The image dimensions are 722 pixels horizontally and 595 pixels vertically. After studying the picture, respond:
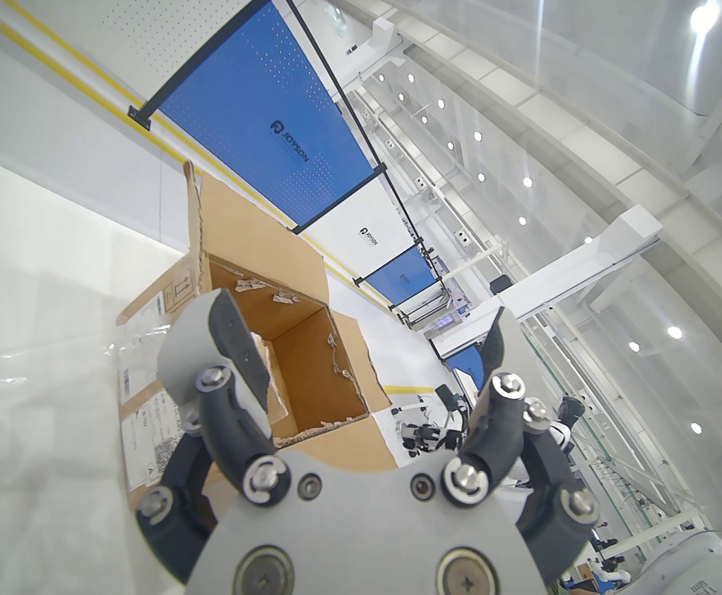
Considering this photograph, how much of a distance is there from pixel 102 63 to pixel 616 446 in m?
12.228

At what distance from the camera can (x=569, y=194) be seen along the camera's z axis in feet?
23.884

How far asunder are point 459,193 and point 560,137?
10.304 feet

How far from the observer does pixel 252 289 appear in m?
0.432

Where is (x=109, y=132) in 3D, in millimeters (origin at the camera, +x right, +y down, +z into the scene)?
(-1339, -852, 1283)

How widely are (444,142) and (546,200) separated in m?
3.808

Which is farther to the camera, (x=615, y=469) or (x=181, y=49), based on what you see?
(x=615, y=469)

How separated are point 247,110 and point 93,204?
1.201 metres

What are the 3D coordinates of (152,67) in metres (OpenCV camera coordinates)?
(-1.231, -1.310, 1.404)

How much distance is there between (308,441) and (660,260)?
8996mm

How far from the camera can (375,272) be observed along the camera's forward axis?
397.6 cm

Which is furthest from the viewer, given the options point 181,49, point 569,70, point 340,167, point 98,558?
point 569,70

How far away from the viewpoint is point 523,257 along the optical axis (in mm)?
8312

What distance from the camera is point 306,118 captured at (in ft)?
6.413

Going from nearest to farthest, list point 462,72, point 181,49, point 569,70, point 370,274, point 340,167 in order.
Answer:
point 181,49, point 340,167, point 370,274, point 569,70, point 462,72

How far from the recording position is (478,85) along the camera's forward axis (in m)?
7.508

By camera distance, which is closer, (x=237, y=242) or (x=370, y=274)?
(x=237, y=242)

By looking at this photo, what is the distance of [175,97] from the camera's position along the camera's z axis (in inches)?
61.66

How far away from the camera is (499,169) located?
27.241 feet

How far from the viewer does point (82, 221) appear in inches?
14.40

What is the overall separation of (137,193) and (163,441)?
152.6 cm

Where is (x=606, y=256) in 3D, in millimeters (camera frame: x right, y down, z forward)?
(5571, -951, 6062)

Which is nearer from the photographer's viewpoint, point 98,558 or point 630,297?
point 98,558
